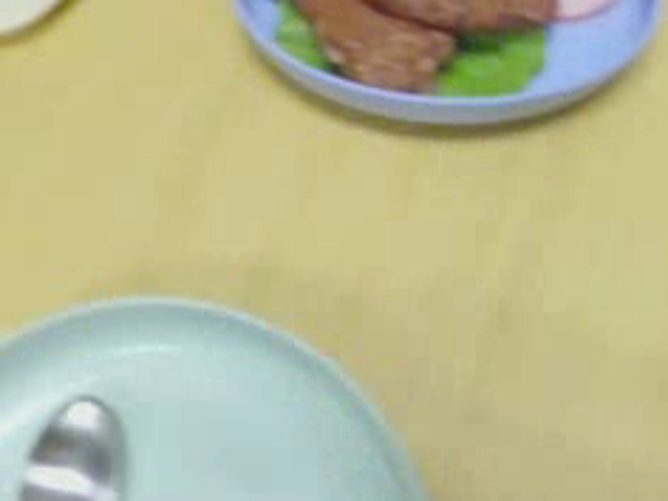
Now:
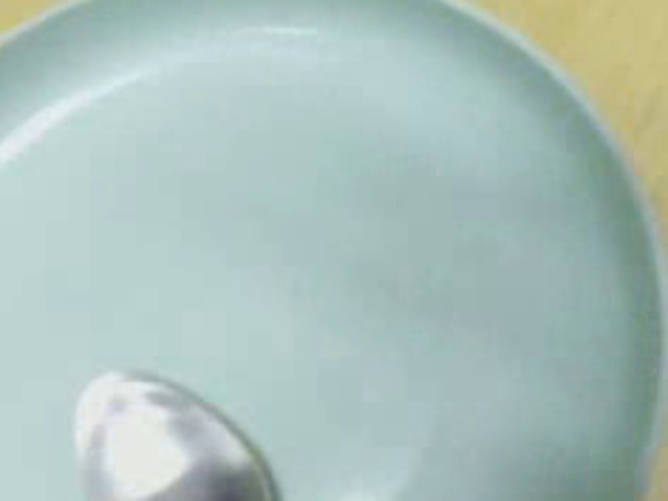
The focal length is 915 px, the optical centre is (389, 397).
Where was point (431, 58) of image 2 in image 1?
[269, 342]
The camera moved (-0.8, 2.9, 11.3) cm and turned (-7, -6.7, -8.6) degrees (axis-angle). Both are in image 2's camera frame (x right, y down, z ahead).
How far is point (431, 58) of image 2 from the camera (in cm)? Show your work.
Match in image 1: (269, 342)
Lens distortion: too large to triangulate
Depth: about 20.8 cm
